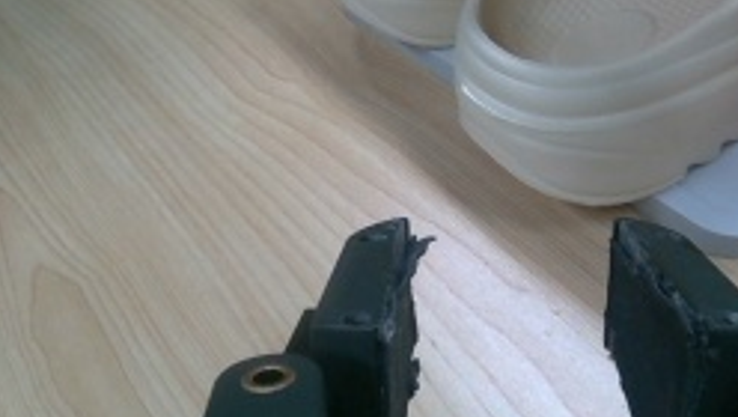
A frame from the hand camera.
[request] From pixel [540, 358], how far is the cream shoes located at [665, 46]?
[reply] 9.9 centimeters
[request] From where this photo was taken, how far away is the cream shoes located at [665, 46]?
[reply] 16.9 centimeters
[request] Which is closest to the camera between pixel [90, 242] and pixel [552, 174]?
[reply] Pixel [552, 174]
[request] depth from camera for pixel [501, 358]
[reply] 19.9 centimeters
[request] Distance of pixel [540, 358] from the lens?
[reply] 19.5 centimeters
